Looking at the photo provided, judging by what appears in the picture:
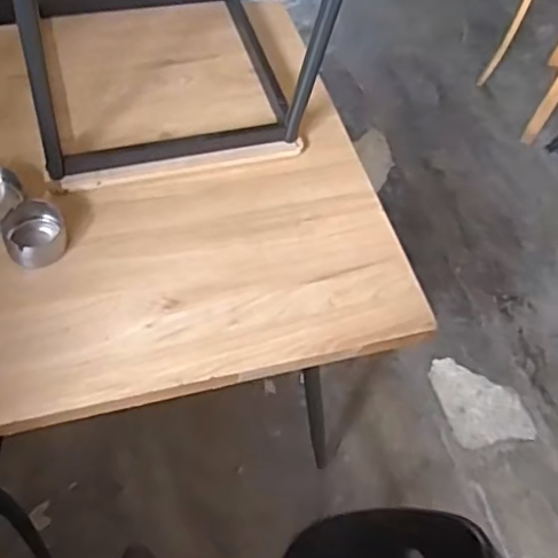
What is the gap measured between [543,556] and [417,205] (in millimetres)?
958

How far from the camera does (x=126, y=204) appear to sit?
0.925 m

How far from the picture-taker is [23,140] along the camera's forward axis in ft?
3.120

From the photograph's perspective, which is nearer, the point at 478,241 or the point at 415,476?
the point at 415,476

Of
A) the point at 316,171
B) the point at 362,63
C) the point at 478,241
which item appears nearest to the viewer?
the point at 316,171

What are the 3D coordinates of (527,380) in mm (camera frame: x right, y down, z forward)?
(621, 255, 1733)

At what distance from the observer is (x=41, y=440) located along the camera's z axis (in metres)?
1.433

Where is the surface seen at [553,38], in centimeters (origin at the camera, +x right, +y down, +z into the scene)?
(97.1, -86.7, 240.4)

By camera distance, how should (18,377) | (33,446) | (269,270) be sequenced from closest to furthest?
(18,377)
(269,270)
(33,446)

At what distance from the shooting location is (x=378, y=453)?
5.245ft

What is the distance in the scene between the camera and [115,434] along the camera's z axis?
1.473 m

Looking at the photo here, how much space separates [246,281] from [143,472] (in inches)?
30.50

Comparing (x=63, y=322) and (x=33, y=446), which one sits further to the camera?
(x=33, y=446)

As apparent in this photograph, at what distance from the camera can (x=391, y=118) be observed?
7.020ft

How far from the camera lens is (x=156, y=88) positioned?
40.60 inches

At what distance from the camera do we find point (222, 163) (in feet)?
3.207

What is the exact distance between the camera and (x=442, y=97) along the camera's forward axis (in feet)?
7.435

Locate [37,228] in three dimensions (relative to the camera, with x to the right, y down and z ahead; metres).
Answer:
(-0.339, -0.071, 0.864)

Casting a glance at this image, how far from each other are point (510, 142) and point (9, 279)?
181.1 cm

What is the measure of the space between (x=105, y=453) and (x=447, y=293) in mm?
996

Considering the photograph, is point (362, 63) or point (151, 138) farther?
point (362, 63)

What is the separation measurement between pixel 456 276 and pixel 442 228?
0.168 meters

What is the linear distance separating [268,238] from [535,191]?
4.571 ft
